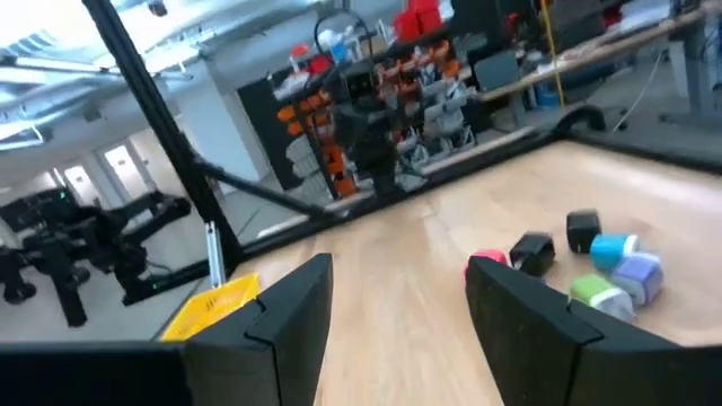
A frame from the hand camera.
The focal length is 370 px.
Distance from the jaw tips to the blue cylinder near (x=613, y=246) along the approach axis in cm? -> 20.6
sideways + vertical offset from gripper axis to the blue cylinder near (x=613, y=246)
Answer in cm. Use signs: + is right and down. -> [21.8, 9.7]
